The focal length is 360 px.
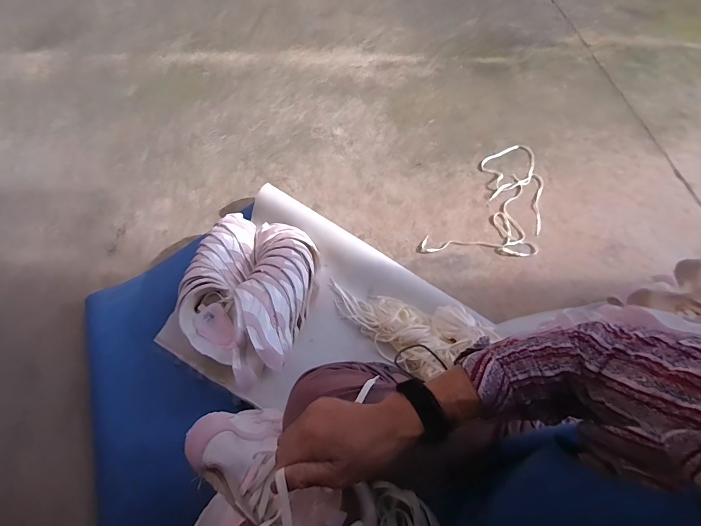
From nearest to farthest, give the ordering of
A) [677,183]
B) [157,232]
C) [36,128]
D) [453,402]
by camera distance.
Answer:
[453,402] → [157,232] → [677,183] → [36,128]

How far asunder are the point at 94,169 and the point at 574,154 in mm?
1751

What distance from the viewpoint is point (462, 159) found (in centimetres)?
129.1

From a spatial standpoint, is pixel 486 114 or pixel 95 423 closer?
pixel 95 423

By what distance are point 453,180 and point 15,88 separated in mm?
1919

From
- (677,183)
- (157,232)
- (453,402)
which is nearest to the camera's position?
(453,402)

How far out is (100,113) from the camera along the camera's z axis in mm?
1434

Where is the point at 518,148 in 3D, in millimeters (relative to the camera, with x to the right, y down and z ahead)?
(626, -427, 1325)

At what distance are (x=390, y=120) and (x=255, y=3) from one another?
4.257ft

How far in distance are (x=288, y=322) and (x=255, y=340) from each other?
0.325ft

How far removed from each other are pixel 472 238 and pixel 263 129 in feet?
2.935

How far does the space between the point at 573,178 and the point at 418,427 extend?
1.229 m

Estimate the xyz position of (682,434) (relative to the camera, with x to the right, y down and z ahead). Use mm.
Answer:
(191, 98, 204)

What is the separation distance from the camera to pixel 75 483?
872 millimetres

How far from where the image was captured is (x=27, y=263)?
3.434 ft

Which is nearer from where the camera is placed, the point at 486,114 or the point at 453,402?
the point at 453,402

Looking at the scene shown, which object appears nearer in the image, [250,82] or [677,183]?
[677,183]

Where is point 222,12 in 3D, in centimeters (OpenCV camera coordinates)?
(-71.7, -140.4, 199.3)

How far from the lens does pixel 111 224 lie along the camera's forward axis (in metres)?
1.144

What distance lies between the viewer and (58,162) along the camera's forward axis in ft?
4.192

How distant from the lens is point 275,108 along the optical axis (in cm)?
142.6

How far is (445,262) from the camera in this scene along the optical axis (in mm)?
1038

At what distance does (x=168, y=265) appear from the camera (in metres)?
1.054
